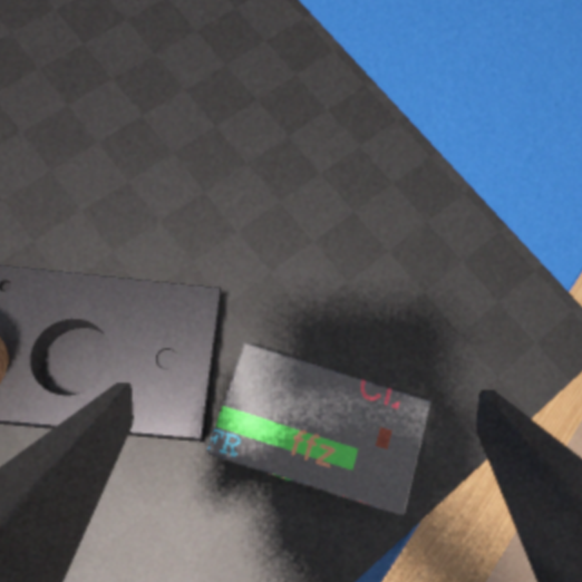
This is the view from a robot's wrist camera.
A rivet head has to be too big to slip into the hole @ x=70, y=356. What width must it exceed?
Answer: 34 mm.
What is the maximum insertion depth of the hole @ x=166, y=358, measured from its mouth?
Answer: 4 mm.
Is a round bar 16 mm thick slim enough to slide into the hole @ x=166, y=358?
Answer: No.
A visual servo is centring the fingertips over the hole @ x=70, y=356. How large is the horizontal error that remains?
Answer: 98 mm.
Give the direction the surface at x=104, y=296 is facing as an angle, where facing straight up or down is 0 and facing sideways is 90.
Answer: 0°.
